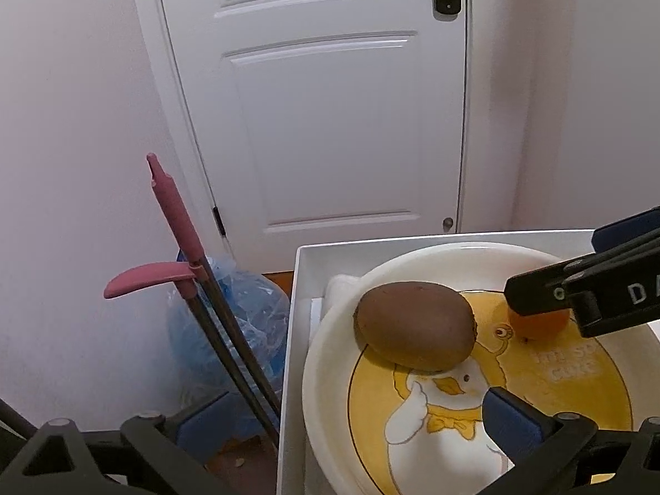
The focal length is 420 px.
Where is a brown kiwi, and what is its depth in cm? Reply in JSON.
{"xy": [415, 329], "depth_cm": 21.1}
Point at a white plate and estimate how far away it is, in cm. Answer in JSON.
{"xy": [654, 354], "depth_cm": 19.2}
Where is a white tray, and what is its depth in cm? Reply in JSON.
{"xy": [298, 359], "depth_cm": 20.9}
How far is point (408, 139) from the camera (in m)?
1.107
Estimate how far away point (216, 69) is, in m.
0.920
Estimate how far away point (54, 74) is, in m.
0.506
